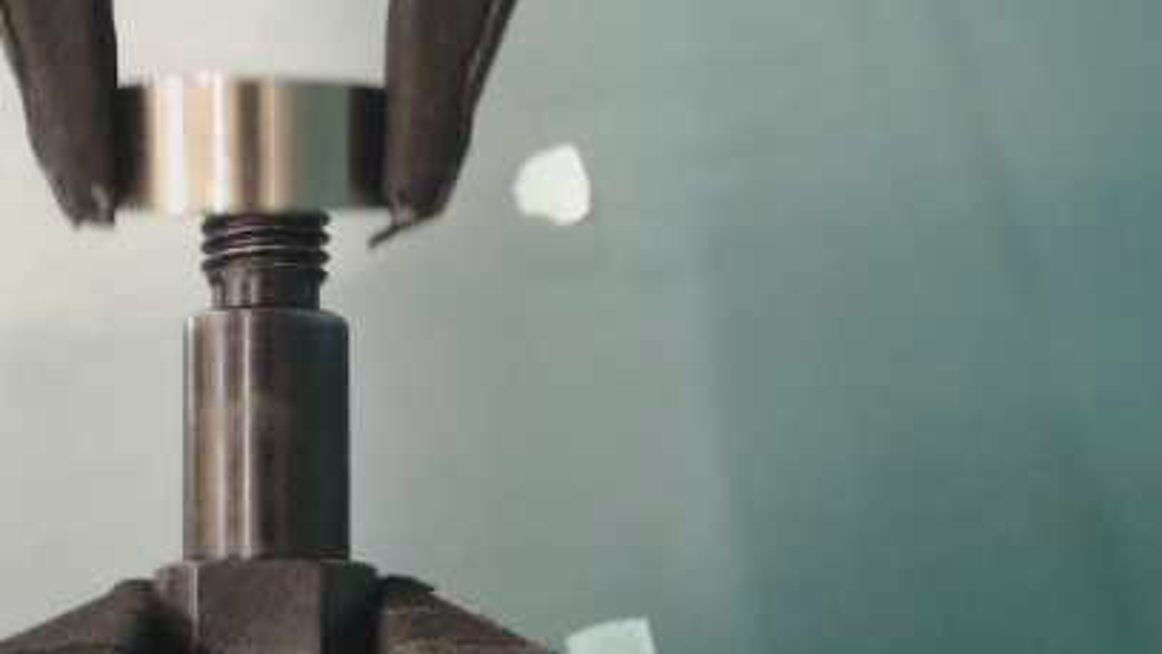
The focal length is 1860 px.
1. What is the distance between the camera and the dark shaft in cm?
~15.6cm
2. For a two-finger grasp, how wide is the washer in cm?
~1.1cm
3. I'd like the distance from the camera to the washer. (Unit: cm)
~15.3cm
